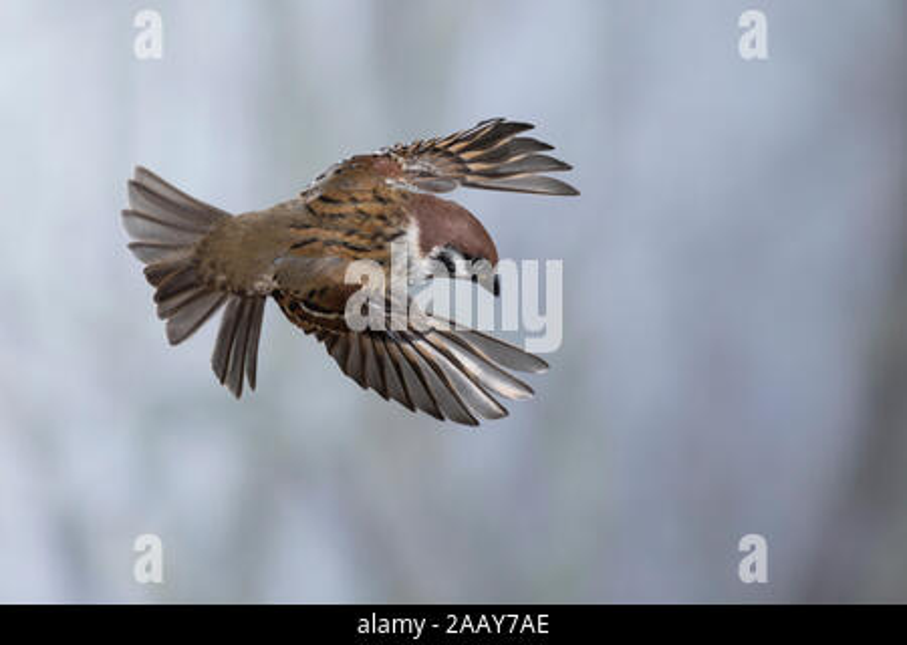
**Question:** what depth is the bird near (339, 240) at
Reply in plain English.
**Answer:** Looks like 54.1 cm.

